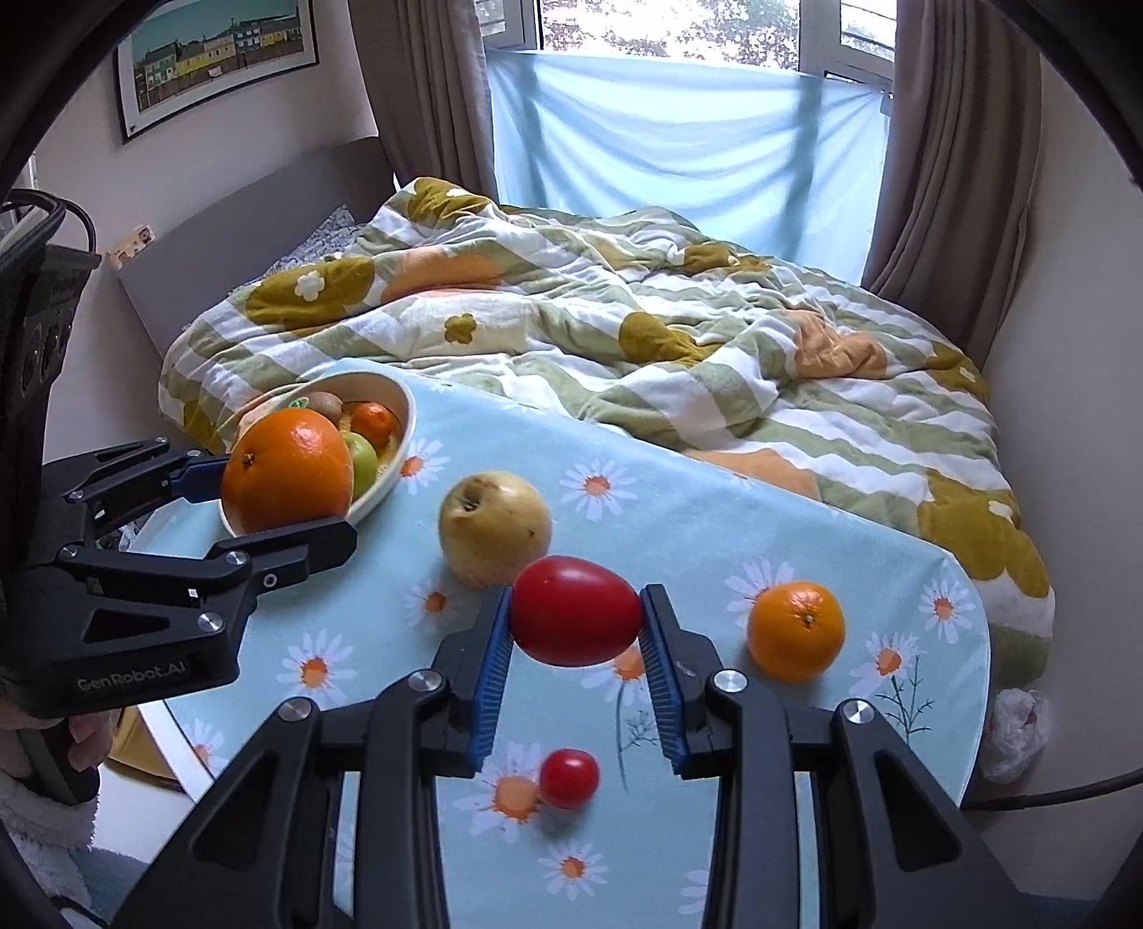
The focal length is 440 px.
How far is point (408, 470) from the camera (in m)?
0.340
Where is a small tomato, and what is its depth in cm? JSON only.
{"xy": [568, 777], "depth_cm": 17.9}
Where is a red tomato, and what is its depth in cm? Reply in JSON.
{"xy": [576, 620], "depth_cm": 10.5}
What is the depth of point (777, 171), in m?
0.962
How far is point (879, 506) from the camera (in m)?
0.437
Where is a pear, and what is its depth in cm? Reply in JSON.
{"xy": [495, 526], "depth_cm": 23.6}
